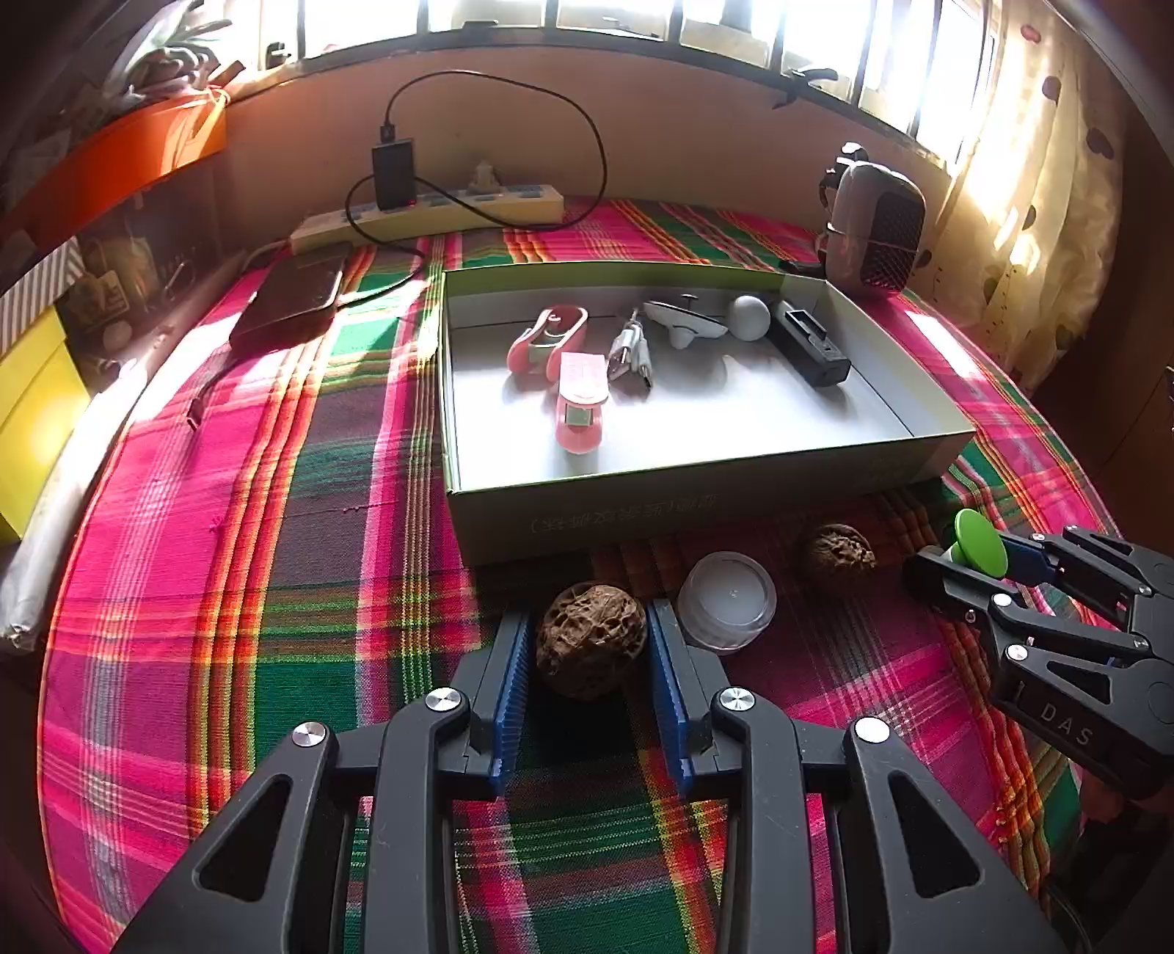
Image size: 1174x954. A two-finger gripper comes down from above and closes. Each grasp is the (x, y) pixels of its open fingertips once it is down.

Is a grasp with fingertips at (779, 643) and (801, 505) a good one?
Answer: No

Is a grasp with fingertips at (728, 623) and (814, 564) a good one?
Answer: No

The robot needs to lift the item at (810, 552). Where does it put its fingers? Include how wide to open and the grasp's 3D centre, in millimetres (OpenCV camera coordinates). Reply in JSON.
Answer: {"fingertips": [[758, 567], [877, 600]], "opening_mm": 50, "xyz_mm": [80, 29, 137]}

